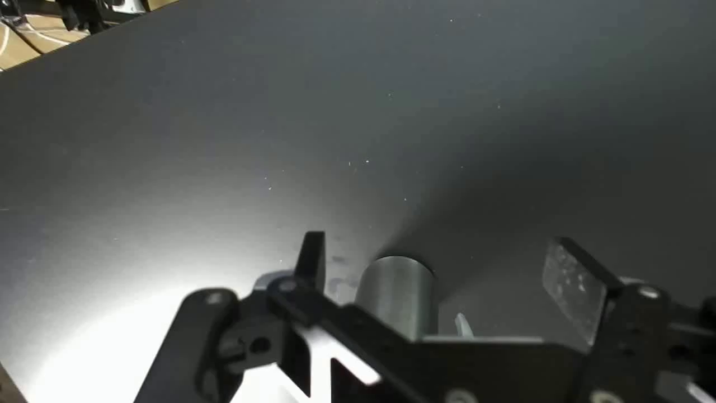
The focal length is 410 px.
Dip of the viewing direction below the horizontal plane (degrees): 66
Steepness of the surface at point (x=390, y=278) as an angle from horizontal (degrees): 87
